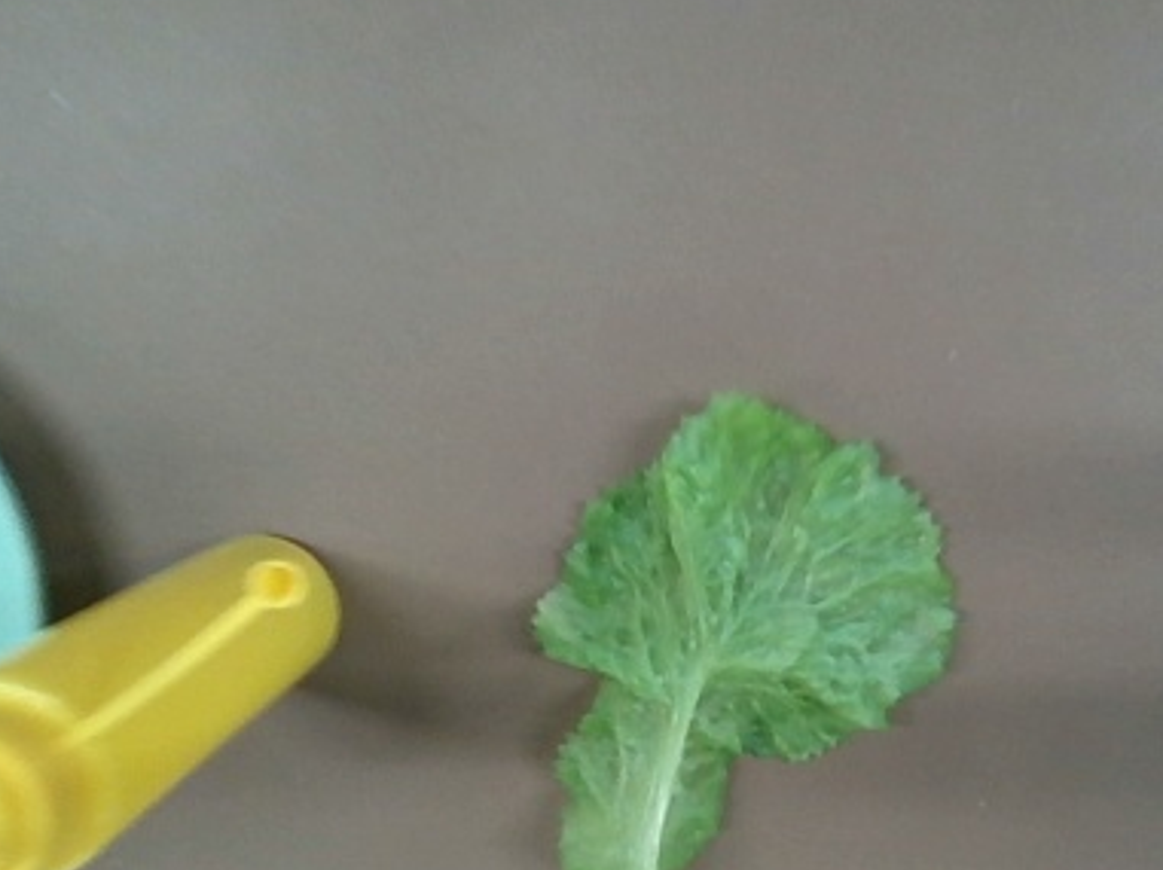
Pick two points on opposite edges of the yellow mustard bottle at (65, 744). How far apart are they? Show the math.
Physical size: about 4.4 cm
Edge pixels: (19, 653), (113, 838)
Apparent size = sqrt((113 - 19)^2 + (838 - 653)^2) = 208 px
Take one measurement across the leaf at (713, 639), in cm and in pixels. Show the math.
Physical size: about 13.7 cm
Edge pixels: (565, 788), (880, 473)
Apparent size = sqrt((880 - 565)^2 + (788 - 473)^2) = 445 px
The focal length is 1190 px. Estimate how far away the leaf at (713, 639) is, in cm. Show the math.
Depth = focal length * physical size / apparent size = 1190 * 13.7 / 445 = 36.6 cm
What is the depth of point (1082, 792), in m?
0.386
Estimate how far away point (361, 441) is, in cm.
36.4
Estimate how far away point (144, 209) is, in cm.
34.9
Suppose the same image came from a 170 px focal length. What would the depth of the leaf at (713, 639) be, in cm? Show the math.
Depth = focal length * physical size / apparent size = 170 * 13.7 / 445 = 5.2 cm
